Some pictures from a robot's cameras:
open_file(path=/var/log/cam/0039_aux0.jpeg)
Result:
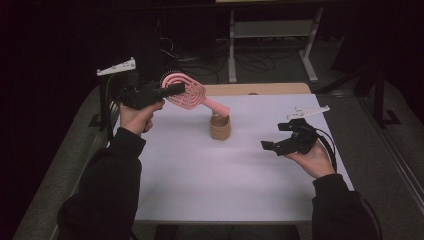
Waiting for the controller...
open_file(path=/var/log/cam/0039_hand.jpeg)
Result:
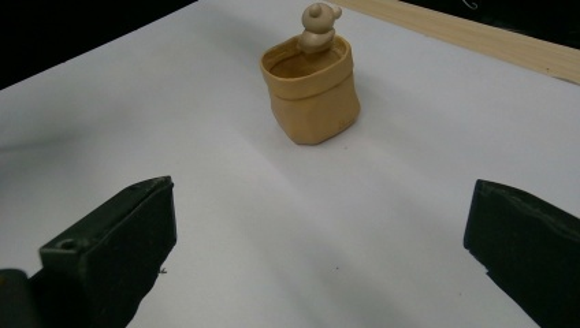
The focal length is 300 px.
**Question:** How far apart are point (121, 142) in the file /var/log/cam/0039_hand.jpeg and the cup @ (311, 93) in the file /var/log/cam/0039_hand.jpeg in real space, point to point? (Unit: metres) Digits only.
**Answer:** 0.236

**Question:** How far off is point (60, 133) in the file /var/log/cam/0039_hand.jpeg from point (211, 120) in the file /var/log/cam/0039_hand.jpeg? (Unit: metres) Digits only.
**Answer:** 0.205

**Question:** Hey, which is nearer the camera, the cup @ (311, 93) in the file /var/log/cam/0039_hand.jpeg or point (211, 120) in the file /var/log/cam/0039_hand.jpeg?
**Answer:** cup @ (311, 93) in the file /var/log/cam/0039_hand.jpeg

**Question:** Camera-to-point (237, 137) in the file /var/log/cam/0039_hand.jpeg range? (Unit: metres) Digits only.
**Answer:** 0.310

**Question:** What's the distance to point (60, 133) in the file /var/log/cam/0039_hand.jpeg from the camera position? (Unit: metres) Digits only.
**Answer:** 0.373

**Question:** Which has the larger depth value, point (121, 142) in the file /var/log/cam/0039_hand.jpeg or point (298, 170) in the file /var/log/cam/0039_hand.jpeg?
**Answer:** point (121, 142) in the file /var/log/cam/0039_hand.jpeg

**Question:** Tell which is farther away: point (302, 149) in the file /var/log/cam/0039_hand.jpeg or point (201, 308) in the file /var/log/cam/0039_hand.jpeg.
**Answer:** point (302, 149) in the file /var/log/cam/0039_hand.jpeg

